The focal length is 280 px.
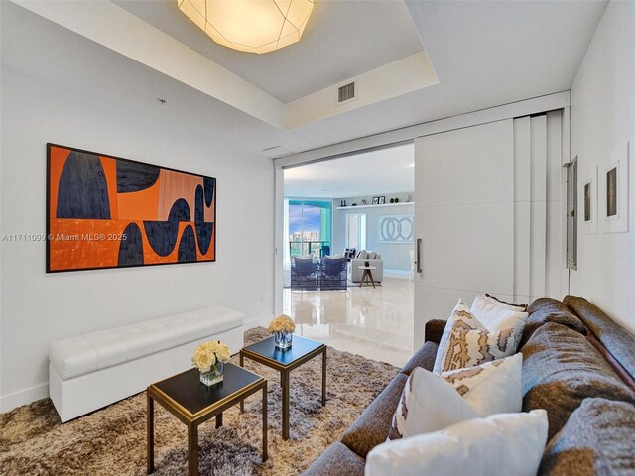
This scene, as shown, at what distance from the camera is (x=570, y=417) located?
2.27 ft

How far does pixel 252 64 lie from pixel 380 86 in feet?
3.59

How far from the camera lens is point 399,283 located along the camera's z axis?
7988 mm

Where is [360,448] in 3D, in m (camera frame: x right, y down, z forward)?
(0.16, 0.78, 1.03)

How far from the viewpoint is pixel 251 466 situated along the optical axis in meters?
1.55

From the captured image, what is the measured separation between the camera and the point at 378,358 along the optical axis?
3.01 m

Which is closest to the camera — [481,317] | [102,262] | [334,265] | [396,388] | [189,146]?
[396,388]

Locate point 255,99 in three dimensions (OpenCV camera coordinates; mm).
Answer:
(-599, -1338, 2688)

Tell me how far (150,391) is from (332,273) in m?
5.70

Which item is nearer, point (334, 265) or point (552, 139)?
point (552, 139)

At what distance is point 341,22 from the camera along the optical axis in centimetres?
185

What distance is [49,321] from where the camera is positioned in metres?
2.21

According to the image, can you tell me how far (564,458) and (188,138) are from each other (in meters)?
3.63

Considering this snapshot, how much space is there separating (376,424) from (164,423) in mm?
1564

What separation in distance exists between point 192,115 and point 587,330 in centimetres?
328

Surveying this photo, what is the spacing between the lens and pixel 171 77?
6.74ft

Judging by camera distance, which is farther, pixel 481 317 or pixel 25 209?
pixel 25 209

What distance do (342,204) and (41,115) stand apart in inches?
369

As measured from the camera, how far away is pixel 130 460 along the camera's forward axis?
1585mm

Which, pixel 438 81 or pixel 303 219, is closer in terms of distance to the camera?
pixel 438 81

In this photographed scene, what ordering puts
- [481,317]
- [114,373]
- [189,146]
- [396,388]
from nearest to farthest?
[396,388] < [481,317] < [114,373] < [189,146]

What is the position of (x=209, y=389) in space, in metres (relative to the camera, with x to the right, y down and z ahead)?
(-0.60, 0.84, 1.55)

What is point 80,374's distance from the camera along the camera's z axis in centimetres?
195
